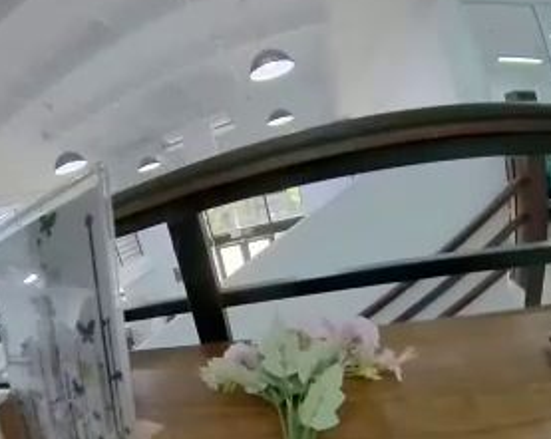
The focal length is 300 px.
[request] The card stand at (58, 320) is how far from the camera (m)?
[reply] Its depth is about 0.08 meters.
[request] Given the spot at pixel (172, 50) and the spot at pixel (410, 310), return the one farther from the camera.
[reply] The spot at pixel (172, 50) is further away.
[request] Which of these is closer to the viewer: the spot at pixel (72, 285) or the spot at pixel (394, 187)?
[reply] Closer: the spot at pixel (72, 285)
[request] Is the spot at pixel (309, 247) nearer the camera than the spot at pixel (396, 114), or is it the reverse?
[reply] Closer: the spot at pixel (396, 114)
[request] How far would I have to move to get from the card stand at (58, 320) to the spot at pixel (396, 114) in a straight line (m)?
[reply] ~0.51 meters
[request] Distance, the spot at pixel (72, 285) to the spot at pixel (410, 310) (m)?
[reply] Straight line: 2.15 meters.
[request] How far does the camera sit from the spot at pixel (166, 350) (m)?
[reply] The camera is 0.46 meters from the spot at pixel (166, 350).
